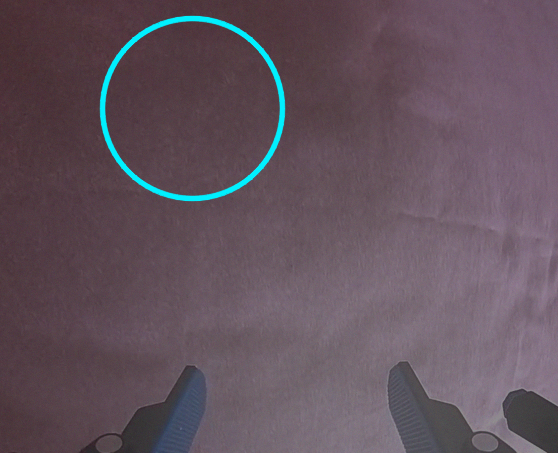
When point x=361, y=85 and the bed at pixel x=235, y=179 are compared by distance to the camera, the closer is the bed at pixel x=235, y=179.
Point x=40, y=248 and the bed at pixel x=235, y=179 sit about 11.6cm from each other.
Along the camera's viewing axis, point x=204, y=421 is 19.0cm out.
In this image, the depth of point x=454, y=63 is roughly 29.4cm.
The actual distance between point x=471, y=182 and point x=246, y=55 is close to 21.0cm.
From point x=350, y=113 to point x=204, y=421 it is 21.9cm.
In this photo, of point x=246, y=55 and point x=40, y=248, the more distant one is point x=246, y=55.
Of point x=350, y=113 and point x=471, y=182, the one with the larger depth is point x=471, y=182.
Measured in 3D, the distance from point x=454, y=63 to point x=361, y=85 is 12.3cm.
